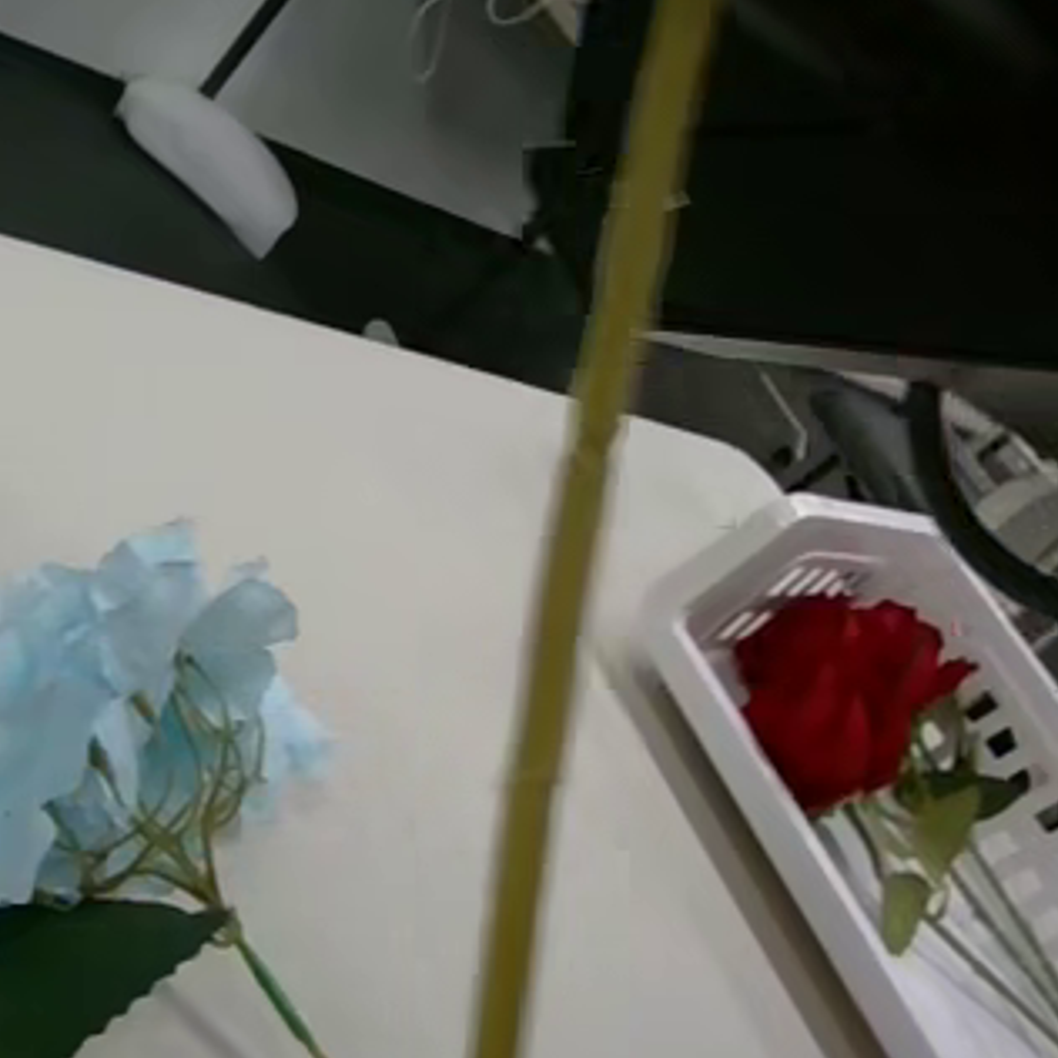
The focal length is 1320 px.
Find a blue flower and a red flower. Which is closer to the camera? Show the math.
Blue flower: at (58, 734), depth ≈ 31.7 cm
Red flower: at (828, 698), depth ≈ 63.1 cm
Compare the depths: 31.7 < 63.1
Closer: blue flower
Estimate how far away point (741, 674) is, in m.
0.703
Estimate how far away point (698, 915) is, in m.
0.582
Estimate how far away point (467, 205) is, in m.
2.887
